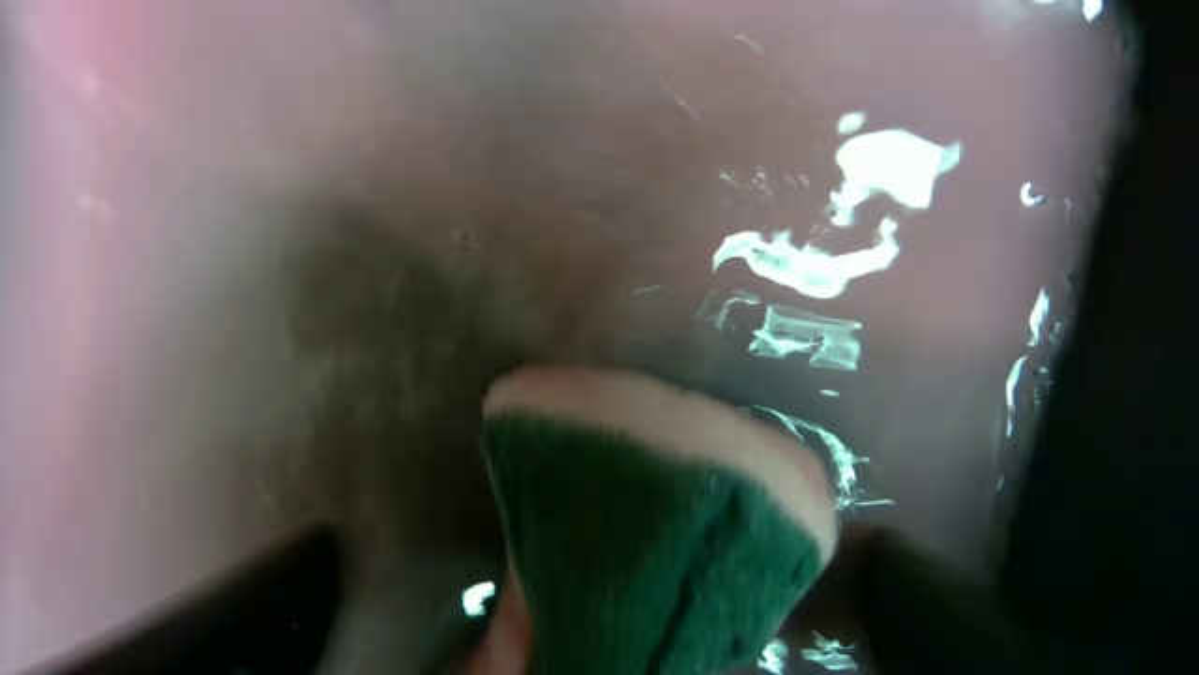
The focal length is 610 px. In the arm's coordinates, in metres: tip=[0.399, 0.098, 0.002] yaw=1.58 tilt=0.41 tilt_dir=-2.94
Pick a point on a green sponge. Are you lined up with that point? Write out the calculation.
Green sponge: at (667, 565)
Where the gripper would land: (593, 554)
Offset right in the picture ≈ 0.011 m
Offset up in the picture ≈ 0.007 m
Picture right, in the arm's axes = (cos(yaw), sin(yaw)) = (cos(1.58), sin(1.58)) = (-0.009, 1.000)
Picture up, in the arm's axes = (-sin(yaw), cos(yaw)) = (-1.000, -0.009)
Move = offset right * picture right + offset up * picture up = 0.011 * (-0.009, 1.000) + 0.007 * (-1.000, -0.009) = (-0.007, 0.011) m
New position = tip + move = (0.399, 0.098) + (-0.007, 0.011) = (0.392, 0.109) m
Length of the move = sqrt((-0.007)^2 + 0.011^2) = 0.013 m
Lined up (within 0.02 m)? 0.013 < 0.02, so yes
